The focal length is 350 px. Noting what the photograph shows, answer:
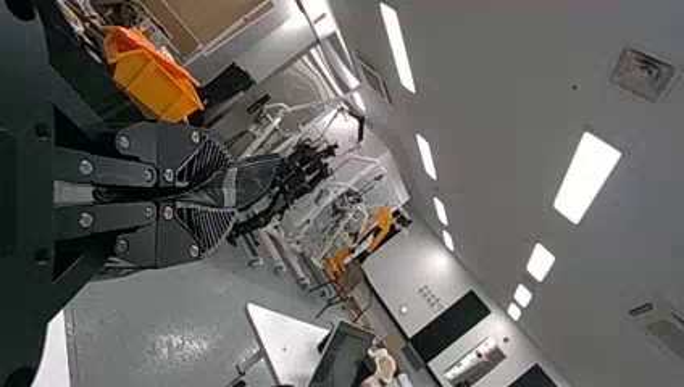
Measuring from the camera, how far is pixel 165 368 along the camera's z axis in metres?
1.62

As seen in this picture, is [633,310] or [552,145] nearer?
[552,145]

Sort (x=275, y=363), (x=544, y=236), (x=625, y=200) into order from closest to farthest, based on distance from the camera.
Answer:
(x=275, y=363) < (x=625, y=200) < (x=544, y=236)

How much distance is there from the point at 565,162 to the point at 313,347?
8.599 feet

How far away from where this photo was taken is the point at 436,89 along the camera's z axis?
402.3 centimetres

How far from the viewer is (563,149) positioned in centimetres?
278.9

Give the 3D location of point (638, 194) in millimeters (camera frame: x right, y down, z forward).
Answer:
(2045, 17, 2443)

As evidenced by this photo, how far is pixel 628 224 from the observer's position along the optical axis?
2741mm

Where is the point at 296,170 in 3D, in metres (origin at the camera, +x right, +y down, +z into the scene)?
(-0.475, -0.201, 3.243)

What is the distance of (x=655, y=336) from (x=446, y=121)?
3043 mm

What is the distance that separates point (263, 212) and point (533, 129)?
2513 millimetres

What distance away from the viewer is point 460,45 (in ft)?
10.08

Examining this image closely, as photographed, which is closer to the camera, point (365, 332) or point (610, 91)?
point (365, 332)

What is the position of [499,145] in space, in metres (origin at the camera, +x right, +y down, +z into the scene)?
(1.568, -0.475, 3.608)

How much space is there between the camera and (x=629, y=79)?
6.167 feet

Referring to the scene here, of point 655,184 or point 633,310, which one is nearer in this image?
point 655,184

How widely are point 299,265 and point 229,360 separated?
267.6cm

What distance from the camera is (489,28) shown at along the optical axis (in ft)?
8.62

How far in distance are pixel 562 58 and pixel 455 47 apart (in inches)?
44.07

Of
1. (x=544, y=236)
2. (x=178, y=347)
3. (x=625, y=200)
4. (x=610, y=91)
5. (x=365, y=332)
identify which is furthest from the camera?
(x=544, y=236)

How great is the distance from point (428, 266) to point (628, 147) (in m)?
5.82

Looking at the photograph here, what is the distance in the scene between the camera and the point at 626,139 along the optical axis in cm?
221.5

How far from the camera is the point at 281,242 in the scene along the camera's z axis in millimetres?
4744
